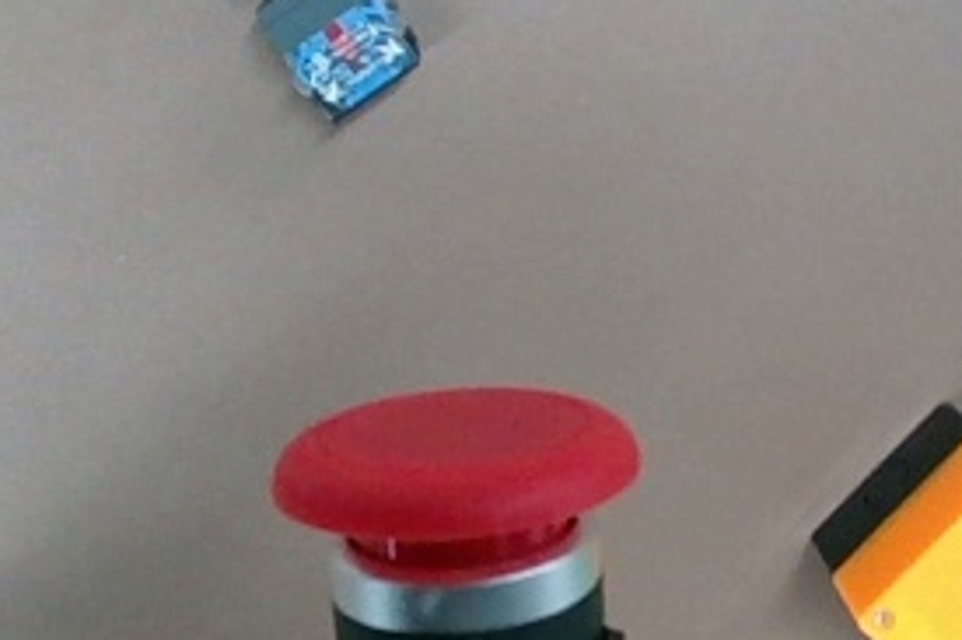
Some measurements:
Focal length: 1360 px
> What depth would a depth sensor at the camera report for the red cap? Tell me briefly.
Somewhere near 13.9 centimeters.
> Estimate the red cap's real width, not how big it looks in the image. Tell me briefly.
Somewhere near 3.8 centimeters.
